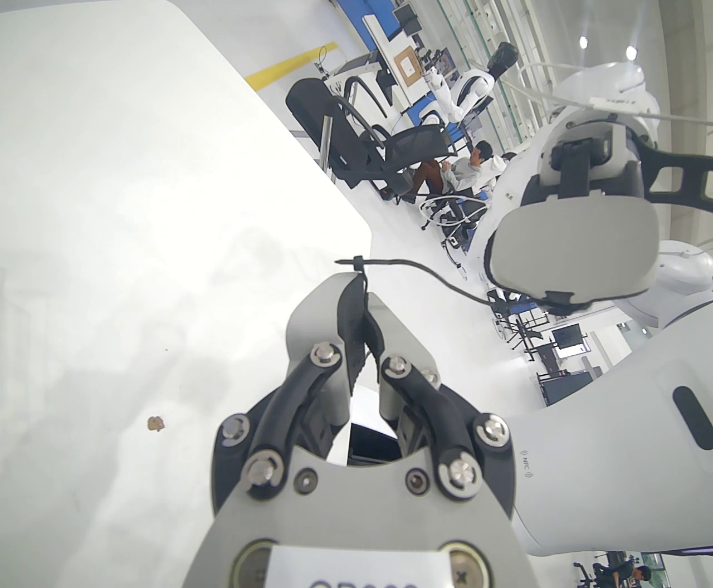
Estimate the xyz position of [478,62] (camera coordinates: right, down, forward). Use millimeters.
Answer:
(2064, -4173, 4531)

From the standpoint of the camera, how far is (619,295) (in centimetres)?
8.8

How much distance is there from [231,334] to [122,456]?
136 millimetres

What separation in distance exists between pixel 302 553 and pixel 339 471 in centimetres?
1.7

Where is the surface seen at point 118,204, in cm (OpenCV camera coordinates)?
(-23.7, -8.7, 24.5)

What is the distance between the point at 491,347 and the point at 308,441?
15.335 feet

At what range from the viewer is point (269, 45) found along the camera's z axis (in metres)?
2.138

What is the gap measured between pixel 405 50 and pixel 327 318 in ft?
8.781

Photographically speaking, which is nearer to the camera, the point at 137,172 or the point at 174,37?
the point at 137,172

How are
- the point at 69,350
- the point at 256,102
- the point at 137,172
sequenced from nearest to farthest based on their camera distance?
the point at 69,350, the point at 137,172, the point at 256,102

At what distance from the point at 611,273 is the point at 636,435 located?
1.194ft

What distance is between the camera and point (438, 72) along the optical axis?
72.50 inches

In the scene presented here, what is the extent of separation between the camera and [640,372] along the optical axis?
32.3cm

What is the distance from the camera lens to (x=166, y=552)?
0.594ft

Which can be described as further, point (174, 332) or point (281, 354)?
point (281, 354)

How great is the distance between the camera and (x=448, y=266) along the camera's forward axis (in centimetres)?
414.0

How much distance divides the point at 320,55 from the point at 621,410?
4.003 meters

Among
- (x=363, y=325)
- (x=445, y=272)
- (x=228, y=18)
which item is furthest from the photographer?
(x=445, y=272)

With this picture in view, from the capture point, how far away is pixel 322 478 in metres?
0.059

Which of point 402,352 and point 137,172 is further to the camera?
point 137,172

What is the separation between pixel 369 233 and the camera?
27.36 inches

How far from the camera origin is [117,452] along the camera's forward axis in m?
0.184

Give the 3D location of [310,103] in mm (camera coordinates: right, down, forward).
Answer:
(-216, -777, 1059)
